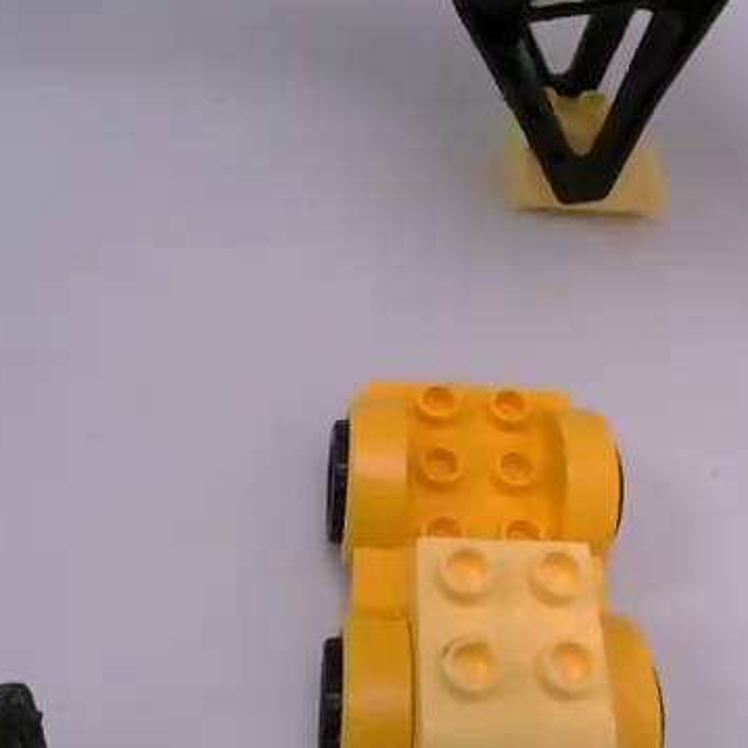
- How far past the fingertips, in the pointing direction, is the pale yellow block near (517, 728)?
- 2.6 centimeters.
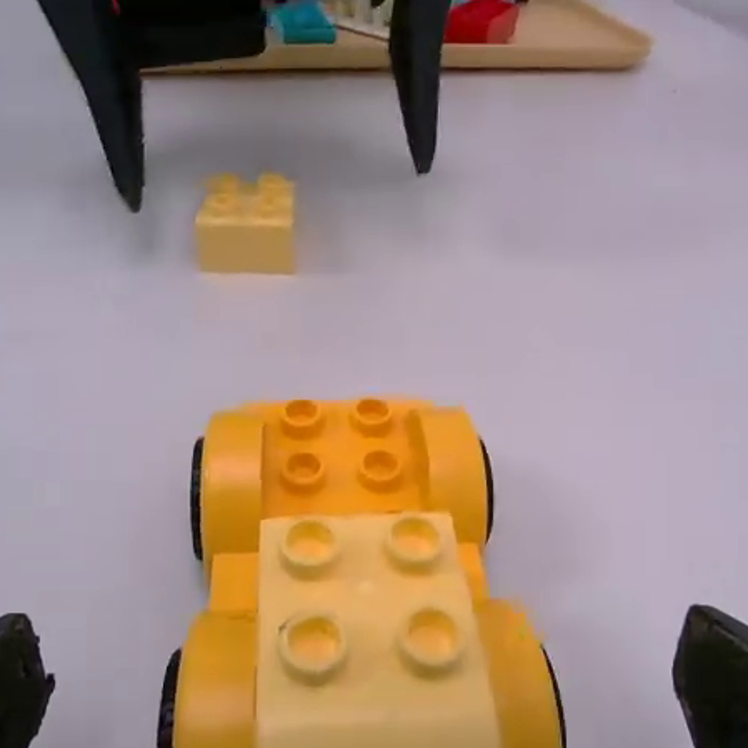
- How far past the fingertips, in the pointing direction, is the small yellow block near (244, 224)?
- 15.3 centimeters.
